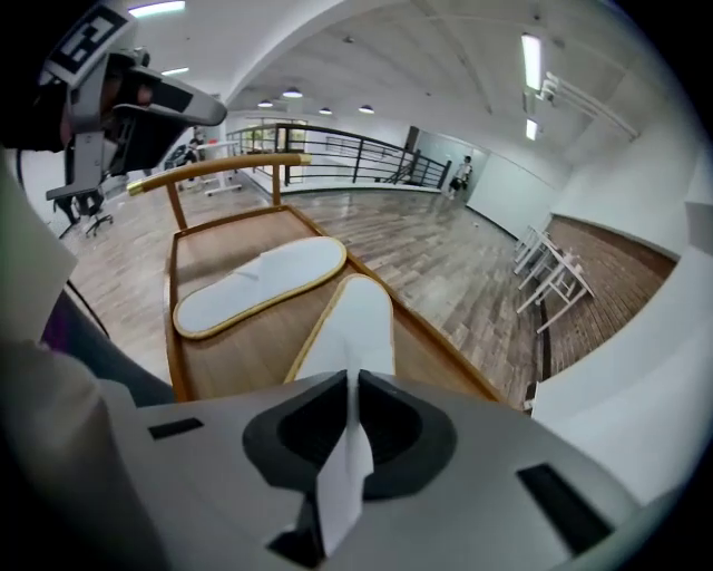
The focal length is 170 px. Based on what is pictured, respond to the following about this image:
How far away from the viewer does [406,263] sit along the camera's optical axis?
5.122 feet

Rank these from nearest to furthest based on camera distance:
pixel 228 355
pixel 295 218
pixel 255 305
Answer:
pixel 228 355 → pixel 255 305 → pixel 295 218

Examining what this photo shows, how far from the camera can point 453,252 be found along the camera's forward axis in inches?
79.08

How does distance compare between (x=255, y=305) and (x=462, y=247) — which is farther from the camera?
(x=462, y=247)

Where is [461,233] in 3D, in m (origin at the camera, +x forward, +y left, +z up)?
(2.666, -1.934, 1.041)

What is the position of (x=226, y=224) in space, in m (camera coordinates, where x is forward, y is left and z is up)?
(0.311, 0.286, 0.149)

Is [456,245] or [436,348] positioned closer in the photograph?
[436,348]

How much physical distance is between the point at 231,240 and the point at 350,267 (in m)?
0.24

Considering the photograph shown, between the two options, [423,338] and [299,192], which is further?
[299,192]

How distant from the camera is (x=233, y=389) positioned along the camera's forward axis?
0.13 m

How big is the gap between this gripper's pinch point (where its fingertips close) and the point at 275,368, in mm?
90

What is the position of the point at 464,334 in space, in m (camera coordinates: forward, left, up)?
(1.105, -0.809, -0.316)

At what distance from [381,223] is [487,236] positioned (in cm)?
275.4

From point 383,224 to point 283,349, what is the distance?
2195mm

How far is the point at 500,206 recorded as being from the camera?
12.486 feet

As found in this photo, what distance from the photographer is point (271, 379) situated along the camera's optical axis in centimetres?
14.5

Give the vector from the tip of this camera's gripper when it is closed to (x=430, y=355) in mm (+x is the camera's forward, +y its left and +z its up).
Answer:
(96, -106, -30)

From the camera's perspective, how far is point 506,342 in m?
1.12

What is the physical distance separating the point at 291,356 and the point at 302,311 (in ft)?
0.20

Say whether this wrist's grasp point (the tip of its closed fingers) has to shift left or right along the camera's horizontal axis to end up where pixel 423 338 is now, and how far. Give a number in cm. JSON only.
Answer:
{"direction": "right", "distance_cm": 10.2}

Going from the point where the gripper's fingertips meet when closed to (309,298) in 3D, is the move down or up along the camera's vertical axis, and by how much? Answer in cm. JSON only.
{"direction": "up", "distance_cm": 4.3}

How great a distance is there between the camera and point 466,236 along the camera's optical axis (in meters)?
2.60

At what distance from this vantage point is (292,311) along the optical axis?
0.21 meters

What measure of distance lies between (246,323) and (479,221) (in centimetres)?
567.0

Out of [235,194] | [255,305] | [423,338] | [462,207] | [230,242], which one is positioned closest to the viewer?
[255,305]

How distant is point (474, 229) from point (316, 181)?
3.41 m

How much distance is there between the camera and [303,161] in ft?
1.13
